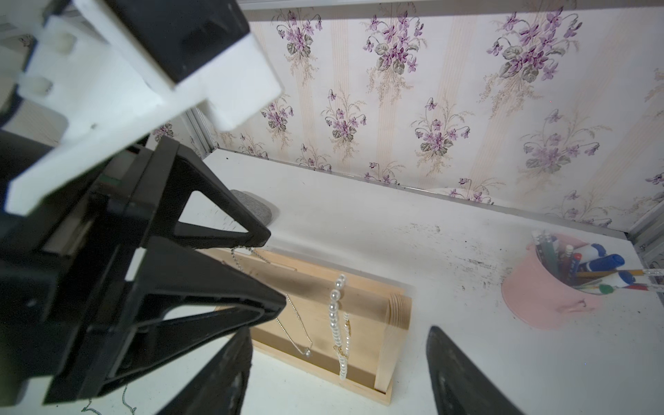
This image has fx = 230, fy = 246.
remaining end effector advance to the jewelry display stand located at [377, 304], in meters?
0.058 metres
What is the lateral distance, with direction, from the gripper tips to the jewelry display stand, in meters?
right by 0.030 metres
